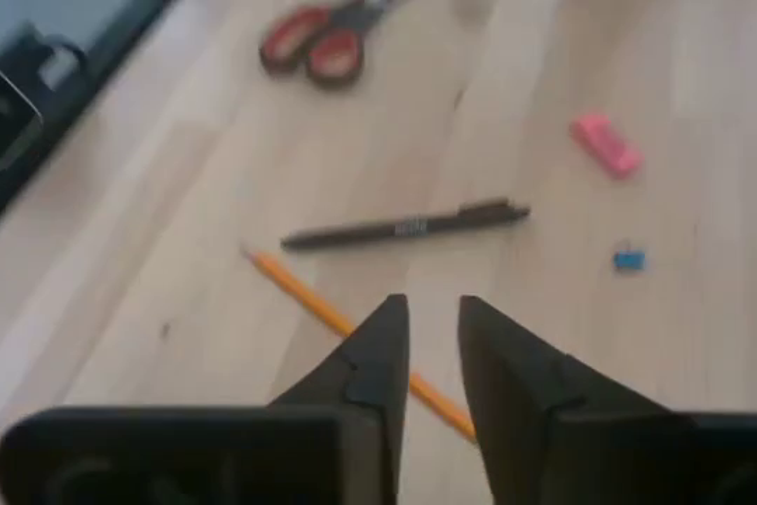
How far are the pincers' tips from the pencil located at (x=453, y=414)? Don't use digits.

Thirteen centimetres

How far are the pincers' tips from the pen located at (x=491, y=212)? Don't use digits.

Seventeen centimetres

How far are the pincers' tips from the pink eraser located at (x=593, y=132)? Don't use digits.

Twenty-five centimetres

